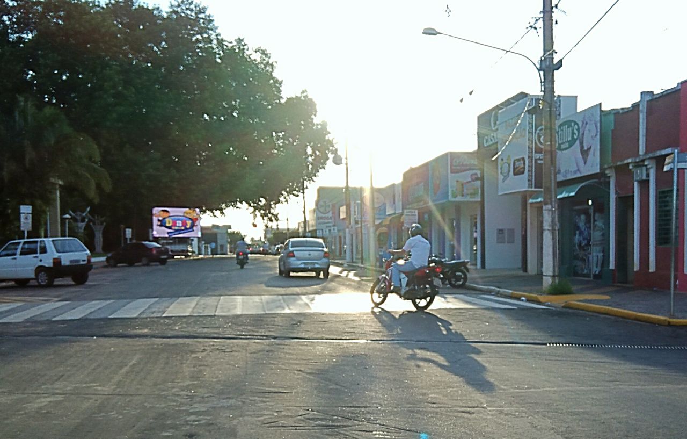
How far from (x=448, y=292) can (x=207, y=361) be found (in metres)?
11.3

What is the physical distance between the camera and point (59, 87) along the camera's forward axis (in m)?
43.2

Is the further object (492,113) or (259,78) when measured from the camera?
(259,78)

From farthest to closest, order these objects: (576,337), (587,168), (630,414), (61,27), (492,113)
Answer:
(61,27) > (492,113) > (587,168) > (576,337) > (630,414)

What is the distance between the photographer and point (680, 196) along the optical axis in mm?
16562

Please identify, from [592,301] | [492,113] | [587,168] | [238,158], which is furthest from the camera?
[238,158]

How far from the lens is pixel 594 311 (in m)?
14.1

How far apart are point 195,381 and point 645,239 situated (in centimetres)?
1414

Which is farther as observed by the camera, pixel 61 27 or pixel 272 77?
pixel 272 77

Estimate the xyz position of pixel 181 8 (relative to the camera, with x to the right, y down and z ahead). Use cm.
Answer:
(-1129, -1468, 4838)

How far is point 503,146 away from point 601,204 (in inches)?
238

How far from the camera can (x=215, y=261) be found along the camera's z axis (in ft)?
160

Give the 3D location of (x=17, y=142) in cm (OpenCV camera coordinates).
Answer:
(-1380, -328, 2939)

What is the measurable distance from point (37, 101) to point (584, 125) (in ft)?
105

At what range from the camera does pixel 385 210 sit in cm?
4594

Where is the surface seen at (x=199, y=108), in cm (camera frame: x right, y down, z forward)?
(-998, -766, 4803)

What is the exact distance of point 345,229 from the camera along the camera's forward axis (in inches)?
2482

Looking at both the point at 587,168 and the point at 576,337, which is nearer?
the point at 576,337

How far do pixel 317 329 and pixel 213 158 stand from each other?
4009 cm

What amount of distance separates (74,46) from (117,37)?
2.68 meters

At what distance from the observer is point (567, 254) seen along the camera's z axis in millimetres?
23062

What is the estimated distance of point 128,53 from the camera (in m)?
44.8

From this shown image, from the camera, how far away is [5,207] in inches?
1193
